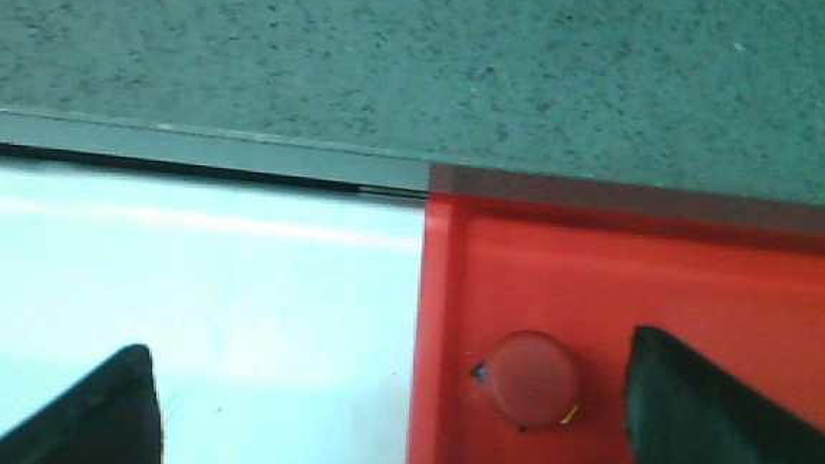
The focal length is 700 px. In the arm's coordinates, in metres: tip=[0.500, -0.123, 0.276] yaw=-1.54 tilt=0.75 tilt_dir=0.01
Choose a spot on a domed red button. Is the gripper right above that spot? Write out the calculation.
Domed red button: pixel (528, 375)
Where the gripper would land: (394, 455)
Gap right in the image ≈ 0.054 m
Gap up in the image ≈ 0.026 m
Image right, in the arm's axes = (cos(yaw), sin(yaw)) = (cos(-1.54), sin(-1.54)) = (0.031, -1.000)
Image up, in the arm's axes = (-sin(yaw), cos(yaw)) = (1.000, 0.031)
Move = gap right × image right + gap up × image up = 0.054 × (0.031, -1.000) + 0.026 × (1.000, 0.031) = (0.028, -0.053) m
Goal = tip + move = (0.500, -0.123) + (0.028, -0.053) = (0.528, -0.176) m
Distance to move = √(0.028² + (-0.053)²) = 0.060 m
Lined up (within 0.02 m)? 0.060 ≥ 0.02, so no
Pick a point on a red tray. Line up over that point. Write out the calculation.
Red tray: pixel (758, 300)
Where the gripper would land: (394, 455)
Gap right in the image ≈ 0.188 m
Gap up in the image ≈ 0.073 m
Image right, in the arm's axes = (cos(yaw), sin(yaw)) = (cos(-1.54), sin(-1.54)) = (0.031, -1.000)
Image up, in the arm's axes = (-sin(yaw), cos(yaw)) = (1.000, 0.031)
Move = gap right × image right + gap up × image up = 0.188 × (0.031, -1.000) + 0.073 × (1.000, 0.031) = (0.079, -0.186) m
Goal = tip + move = (0.500, -0.123) + (0.079, -0.186) = (0.579, -0.309) m
Distance to move = √(0.079² + (-0.186)²) = 0.202 m
Already lined up (within 0.02 m)? 0.202 ≥ 0.02, so no
